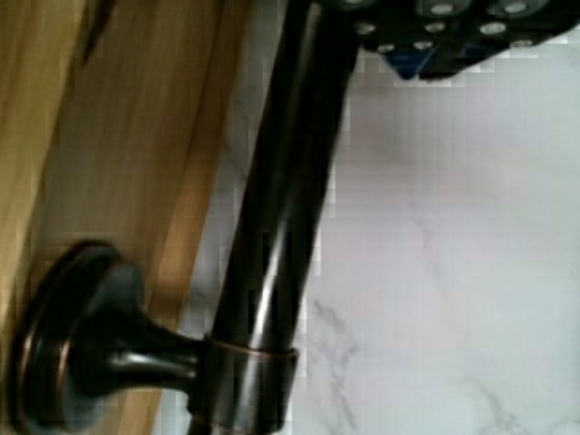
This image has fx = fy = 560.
- What's the range from the camera to the spot at x=334, y=207?
Options: 0.26 m | 1.03 m | 0.51 m | 2.06 m
- 0.26 m
- What's the range from the camera to the spot at x=577, y=319?
Options: 0.47 m | 0.25 m | 0.13 m | 0.07 m
- 0.25 m
- What's the range from the camera to the spot at x=515, y=211?
Options: 0.14 m | 0.79 m | 0.45 m | 0.25 m
- 0.25 m
- What's the range from the camera to the spot at x=388, y=102?
Options: 0.47 m | 0.15 m | 0.26 m
- 0.26 m
